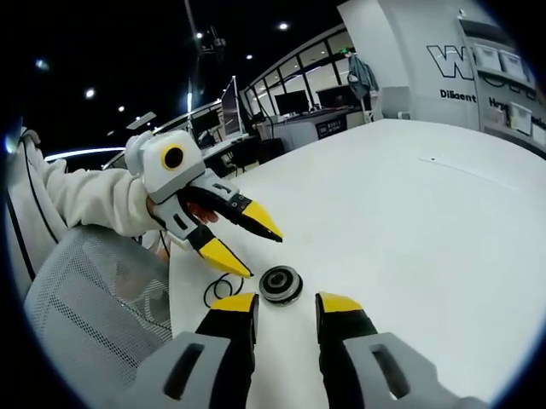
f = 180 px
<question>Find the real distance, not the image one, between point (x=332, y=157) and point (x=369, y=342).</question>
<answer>504 millimeters</answer>
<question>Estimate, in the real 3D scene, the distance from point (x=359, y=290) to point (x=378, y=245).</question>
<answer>65 millimeters</answer>
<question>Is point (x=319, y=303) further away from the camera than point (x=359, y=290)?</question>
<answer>no</answer>
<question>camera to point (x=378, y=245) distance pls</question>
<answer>190 millimeters</answer>
